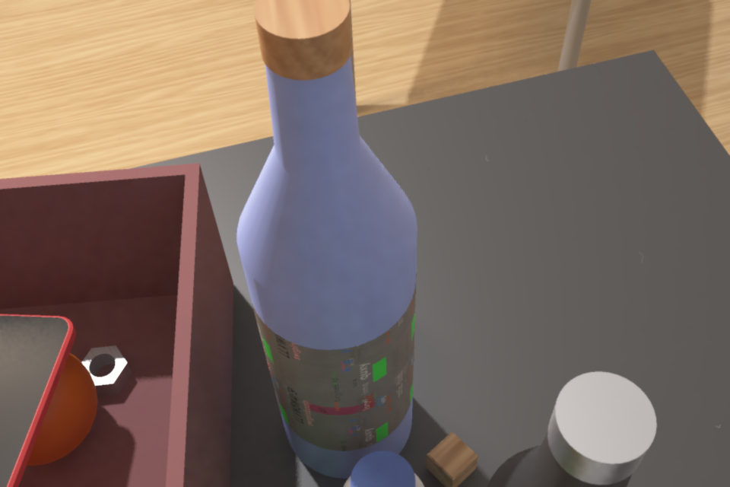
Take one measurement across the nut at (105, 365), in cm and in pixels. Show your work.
Physical size: about 3.0 cm
Endpoints: (98, 348), (118, 392)
Apparent size = sqrt((118 - 98)^2 + (392 - 348)^2) = 48 px
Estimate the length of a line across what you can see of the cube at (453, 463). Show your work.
Physical size: about 2.4 cm
Endpoints: (436, 446), (467, 476)
Apparent size = sqrt((467 - 436)^2 + (476 - 446)^2) = 43 px
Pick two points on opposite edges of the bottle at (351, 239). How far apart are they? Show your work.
Physical size: about 7.3 cm
Endpoints: (237, 239), (416, 239)
Apparent size = 416 - 237 = 179 px
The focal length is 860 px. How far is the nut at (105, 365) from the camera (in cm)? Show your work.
Distance = focal length * physical size / apparent size = 860 * 3.0 / 48 = 53.8 cm
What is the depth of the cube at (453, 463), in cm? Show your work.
Distance = focal length * physical size / apparent size = 860 * 2.4 / 43 = 48.0 cm
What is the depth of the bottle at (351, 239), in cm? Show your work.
Distance = focal length * physical size / apparent size = 860 * 7.3 / 179 = 35.1 cm
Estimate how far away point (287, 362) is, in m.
0.391
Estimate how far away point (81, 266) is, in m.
0.529
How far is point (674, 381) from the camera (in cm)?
51.8
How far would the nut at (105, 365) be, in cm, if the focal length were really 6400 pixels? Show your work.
Distance = focal length * physical size / apparent size = 6400 * 3.0 / 48 = 400.0 cm
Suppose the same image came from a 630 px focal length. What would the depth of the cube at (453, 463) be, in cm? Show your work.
Distance = focal length * physical size / apparent size = 630 * 2.4 / 43 = 35.2 cm
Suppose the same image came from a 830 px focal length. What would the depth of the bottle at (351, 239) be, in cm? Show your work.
Distance = focal length * physical size / apparent size = 830 * 7.3 / 179 = 33.8 cm
